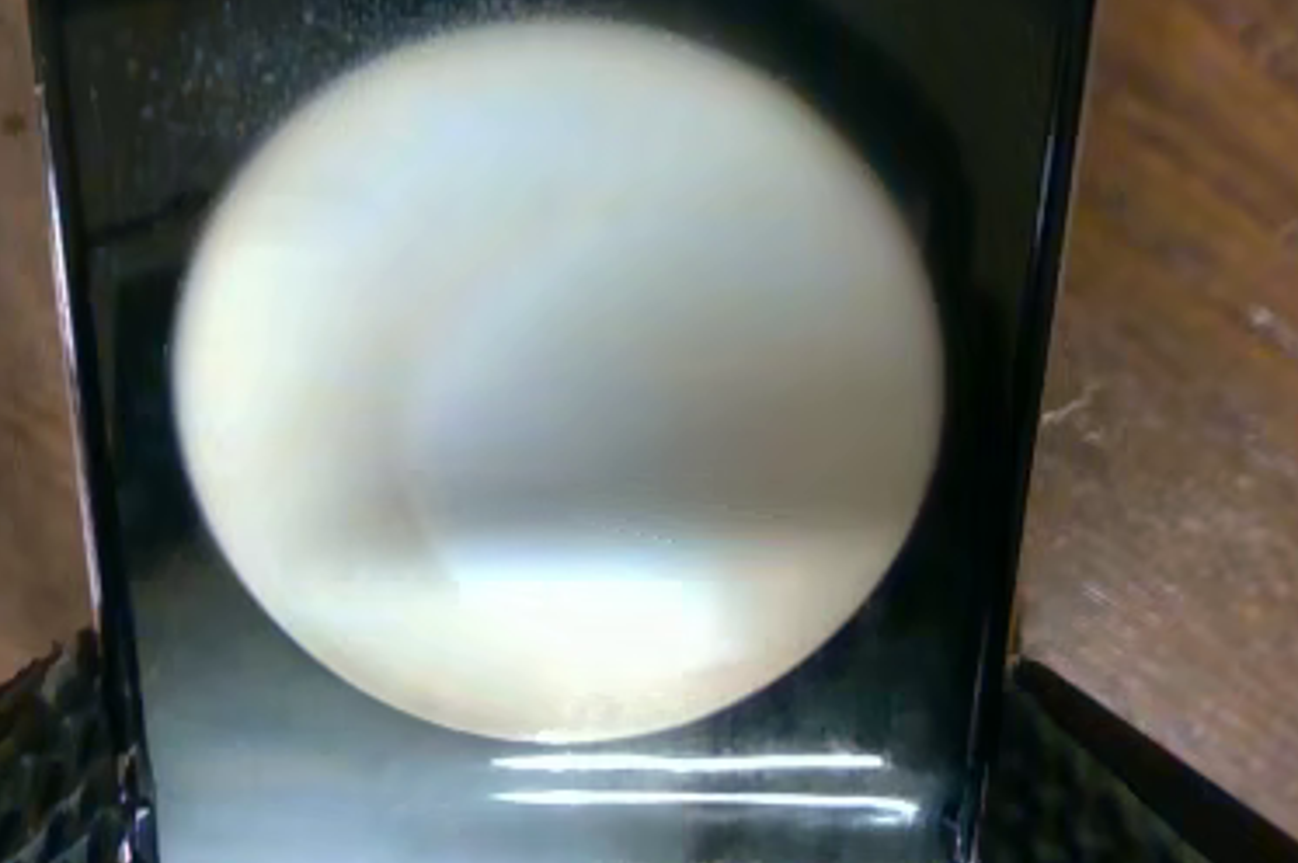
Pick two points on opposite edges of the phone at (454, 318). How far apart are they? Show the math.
Real size ≈ 8.1 cm
Opposite edges: (64, 318), (1049, 318)
Size in the image = 1049 − 64 = 985 px
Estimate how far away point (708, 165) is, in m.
0.085
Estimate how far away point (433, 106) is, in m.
0.085
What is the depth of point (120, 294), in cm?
9.0
